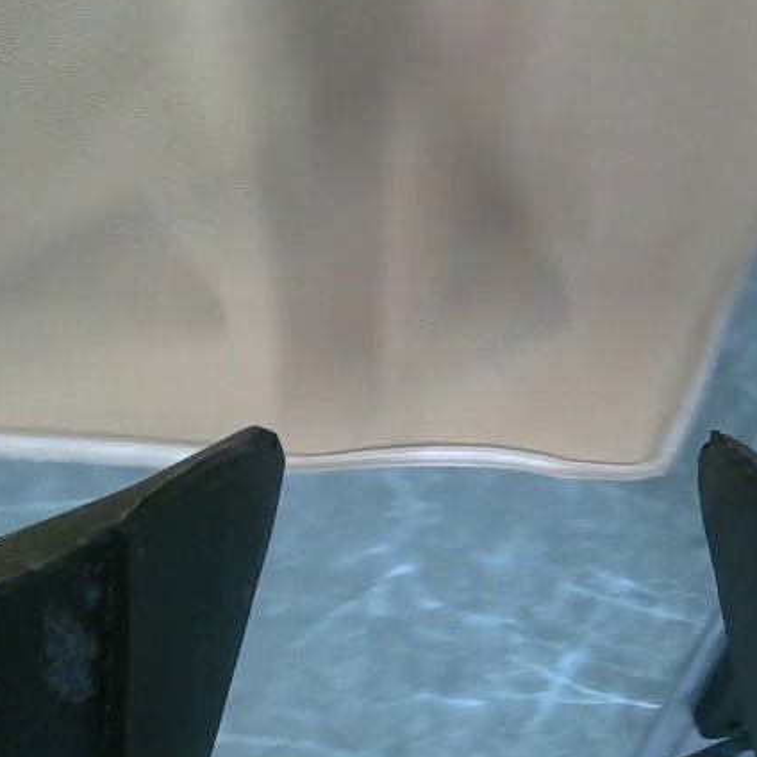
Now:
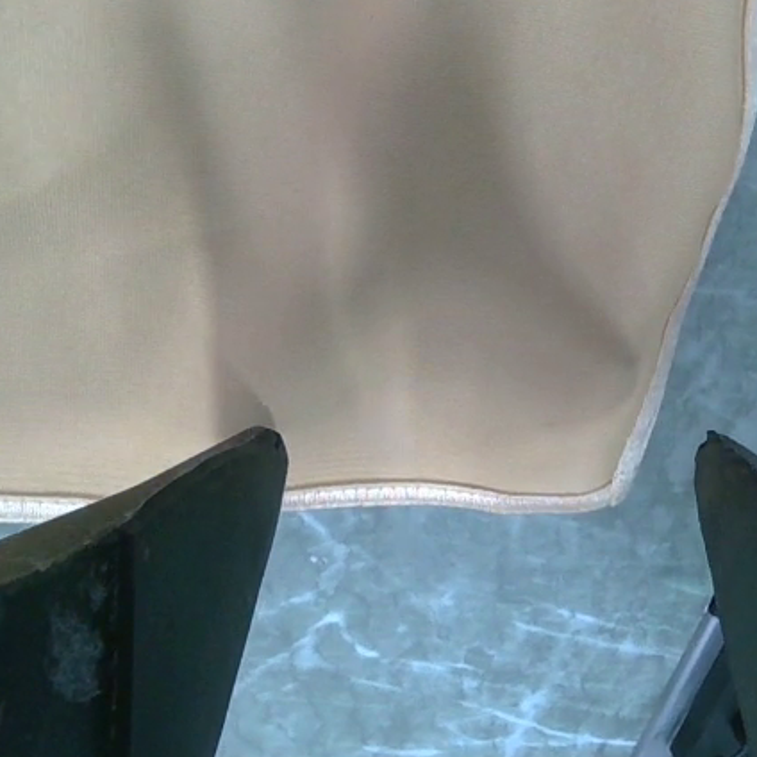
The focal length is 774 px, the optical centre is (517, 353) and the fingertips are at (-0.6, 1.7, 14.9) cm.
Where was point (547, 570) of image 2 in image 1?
[595, 534]
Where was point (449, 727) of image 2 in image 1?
[493, 679]
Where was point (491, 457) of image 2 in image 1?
[552, 426]
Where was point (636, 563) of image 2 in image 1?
[674, 532]
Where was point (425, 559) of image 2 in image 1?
[490, 518]
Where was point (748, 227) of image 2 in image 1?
out of view
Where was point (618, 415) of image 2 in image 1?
[671, 392]
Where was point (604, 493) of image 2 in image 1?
[653, 464]
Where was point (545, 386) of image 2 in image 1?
[610, 364]
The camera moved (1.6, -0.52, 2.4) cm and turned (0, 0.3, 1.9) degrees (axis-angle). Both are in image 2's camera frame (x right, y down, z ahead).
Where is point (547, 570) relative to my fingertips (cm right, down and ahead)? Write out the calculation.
Match in image 1: (595, 534)
Lens distortion: small
Without the rotation = (595, 534) rotated by (0, -0.3, -1.9) degrees = (597, 531)
Parallax in x = 597 - 547 = 50 px
Pixels from centre = 597 - 517 = 80 px
Depth = (focal length * move right - pixels from centre * move ahead) / parallax = (774 * 1.6 - 80 * 2.4) / 50 = (1238.4 - 192) / 50 = 1046.4 / 50 = 20.9 cm
Right of the camera = (x - centre x) * depth / focal length = (547 - 517) * 20.9 / 774 = 0.8 cm
Down from the camera = (y - centre y) * depth / focal length = (570 - 353) * 20.9 / 774 = 5.9 cm
Offset = (right, down, depth) - fingertips = (0.8, 5.9, 20.9) - (-0.6, 1.7, 14.9) = (1.4, 4.2, 6.0) cm
Between the fingers? no
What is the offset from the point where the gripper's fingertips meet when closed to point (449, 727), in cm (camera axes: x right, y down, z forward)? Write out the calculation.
Match in image 1: (493, 679)
Lens distortion: small
Without the rotation = (493, 679) rotated by (0, -0.3, -1.9) degrees = (500, 680)
Parallax in x = 500 - 449 = 51 px
Pixels from centre = 500 - 517 = -17 px
Depth = (focal length * move right - pixels from centre * move ahead) / parallax = (774 * 1.6 - (-17) * 2.4) / 51 = (1238.4 - (-40.8)) / 51 = 1279.2 / 51 = 25.1 cm
Right of the camera ≈ -2.2 cm
Down from the camera ≈ 12.3 cm
Offset = (right, down, depth) - fingertips = (-2.2, 12.3, 25.1) - (-0.6, 1.7, 14.9) = (-1.6, 10.6, 10.2) cm
Between the fingers? no
